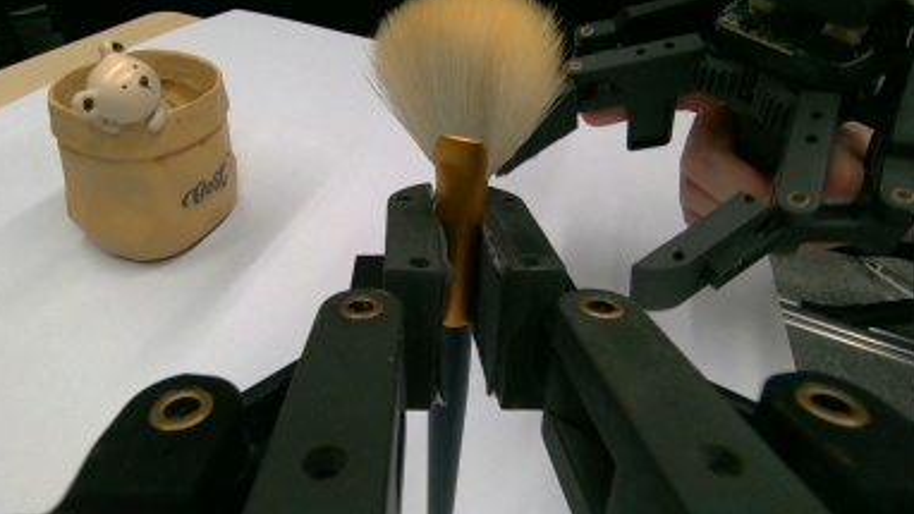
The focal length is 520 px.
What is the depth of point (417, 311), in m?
0.083
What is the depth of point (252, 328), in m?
0.236
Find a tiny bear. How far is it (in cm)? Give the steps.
Pixel: (128, 92)
Opposite edges: (106, 131), (145, 62)
Apparent size = sqrt((145 - 106)**2 + (131 - 62)**2) = 79 px
True size ~ 3.3 cm
Distance = focal length * true size / apparent size = 520 * 3.3 / 79 = 21.7 cm
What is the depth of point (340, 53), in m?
0.484
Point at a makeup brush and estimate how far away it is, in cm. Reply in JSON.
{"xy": [462, 123], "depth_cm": 9.4}
